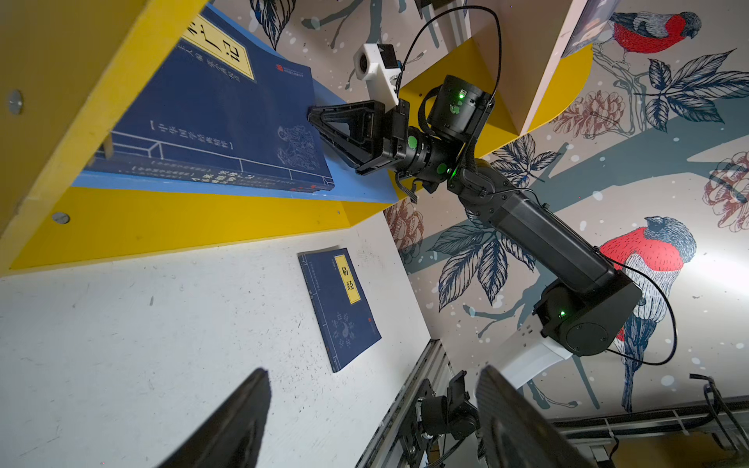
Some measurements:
Which way should a virtual pan shift the view, right or left, so that the top navy book at pixel column 214, row 124 drifts toward the edge? right
Which side of the yellow label at pixel column 344, row 270 is its near side to the gripper, left or right, as the camera sees it? right
After mirroring the image left-to-right, would the top navy book at pixel column 214, row 124 sit to the left or right of the yellow label at pixel column 344, row 270? right
Comparing closeness to the camera, which of these claims is a mistake: the top navy book at pixel column 214, row 124 is nearer or the yellow label at pixel column 344, row 270 is nearer? the yellow label is nearer
